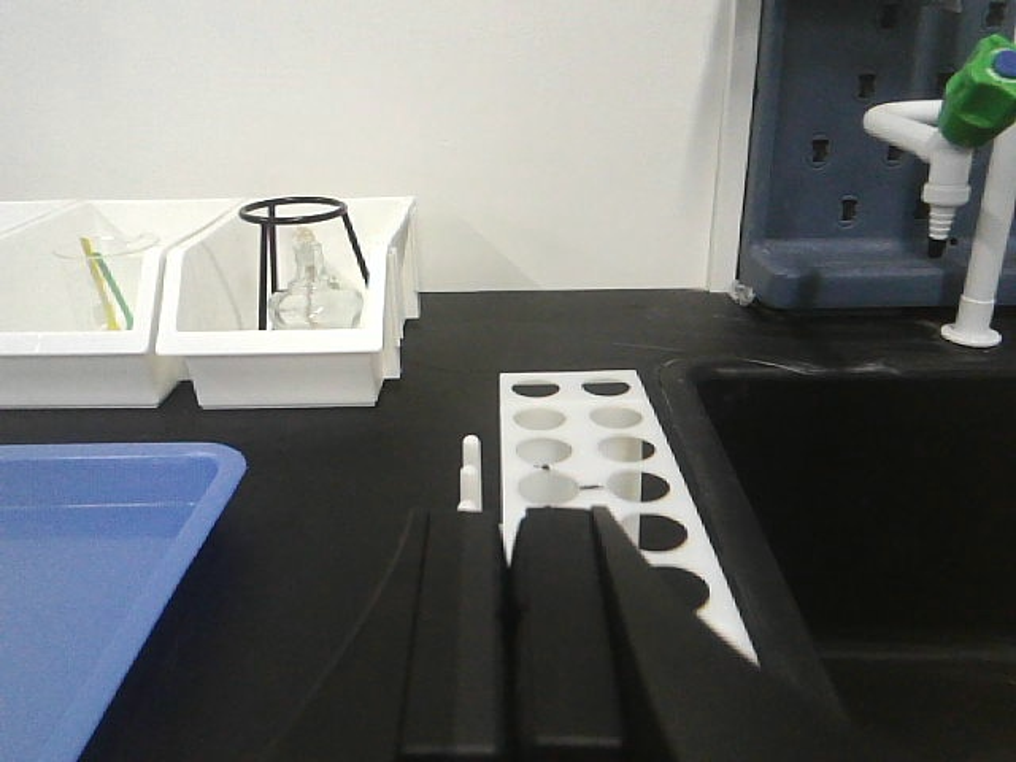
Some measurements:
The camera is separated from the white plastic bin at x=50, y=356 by 54.2 cm.
